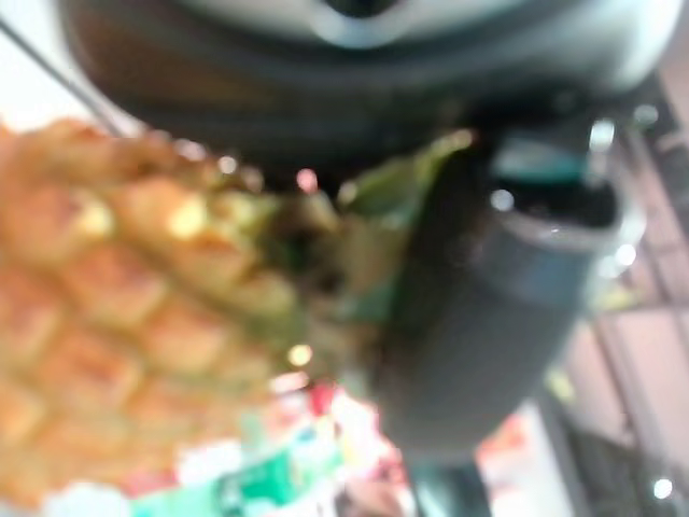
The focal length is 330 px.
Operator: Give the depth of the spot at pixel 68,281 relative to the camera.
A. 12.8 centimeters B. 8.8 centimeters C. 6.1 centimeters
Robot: C
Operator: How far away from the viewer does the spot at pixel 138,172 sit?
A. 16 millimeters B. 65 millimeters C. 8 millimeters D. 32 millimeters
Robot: B
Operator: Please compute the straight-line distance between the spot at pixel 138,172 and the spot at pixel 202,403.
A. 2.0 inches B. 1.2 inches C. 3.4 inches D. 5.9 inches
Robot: A
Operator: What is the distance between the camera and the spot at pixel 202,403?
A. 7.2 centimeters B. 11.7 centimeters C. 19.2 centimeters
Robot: A
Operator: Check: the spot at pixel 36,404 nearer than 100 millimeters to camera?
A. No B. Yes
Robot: B
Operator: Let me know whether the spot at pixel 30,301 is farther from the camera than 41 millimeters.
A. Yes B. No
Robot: A
